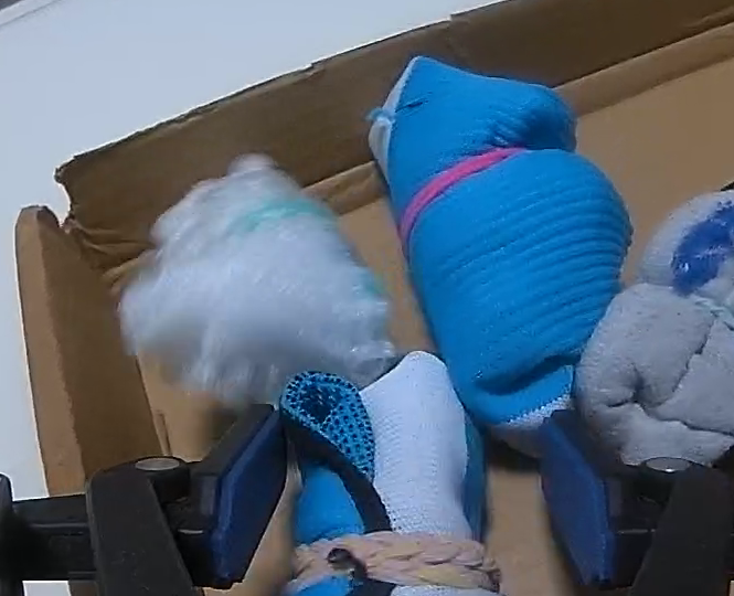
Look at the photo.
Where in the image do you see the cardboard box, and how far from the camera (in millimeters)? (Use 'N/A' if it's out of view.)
(x=642, y=10), 237 mm
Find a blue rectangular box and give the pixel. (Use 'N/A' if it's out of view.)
N/A
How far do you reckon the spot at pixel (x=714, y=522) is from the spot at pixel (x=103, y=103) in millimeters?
274
